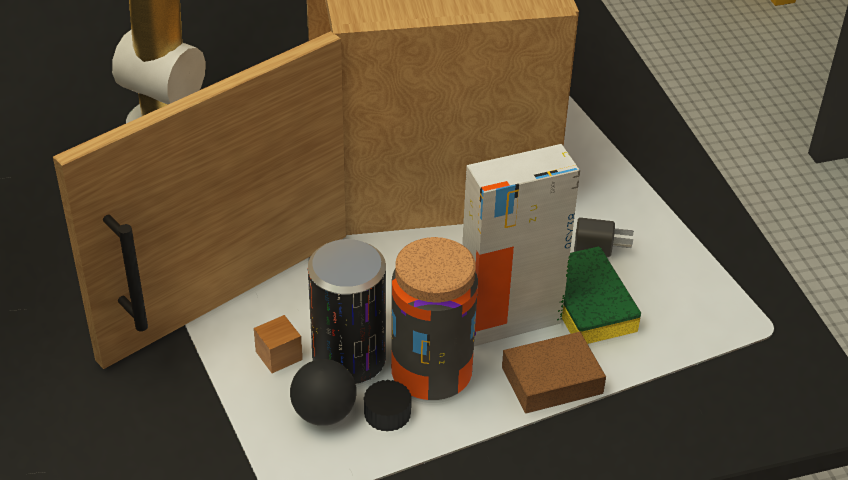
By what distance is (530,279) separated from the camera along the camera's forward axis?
1232 mm

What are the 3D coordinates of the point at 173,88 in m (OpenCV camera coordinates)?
(-0.250, -0.151, 1.383)

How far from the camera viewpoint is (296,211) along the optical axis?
4.246 ft

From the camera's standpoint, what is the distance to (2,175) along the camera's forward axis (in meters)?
1.433

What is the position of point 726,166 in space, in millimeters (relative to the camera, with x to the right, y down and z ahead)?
(623, -151, 2858)

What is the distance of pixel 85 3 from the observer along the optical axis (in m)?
1.669

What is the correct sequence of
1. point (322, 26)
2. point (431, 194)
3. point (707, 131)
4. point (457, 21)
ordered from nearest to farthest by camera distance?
point (457, 21)
point (431, 194)
point (322, 26)
point (707, 131)

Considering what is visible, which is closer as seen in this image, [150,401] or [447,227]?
[150,401]

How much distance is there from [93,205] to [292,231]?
237 millimetres

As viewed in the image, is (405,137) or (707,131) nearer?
(405,137)

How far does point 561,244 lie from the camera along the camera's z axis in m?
1.216

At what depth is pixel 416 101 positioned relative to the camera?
1.274 m

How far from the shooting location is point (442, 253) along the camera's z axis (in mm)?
1156

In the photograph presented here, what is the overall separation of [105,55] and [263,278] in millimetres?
428

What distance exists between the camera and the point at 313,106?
1231mm

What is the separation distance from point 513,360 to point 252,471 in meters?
0.246

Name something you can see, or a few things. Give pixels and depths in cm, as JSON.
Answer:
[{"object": "box", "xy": [553, 372], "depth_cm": 121.2}, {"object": "can", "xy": [349, 306], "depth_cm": 115.7}]

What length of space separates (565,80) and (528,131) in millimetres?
65
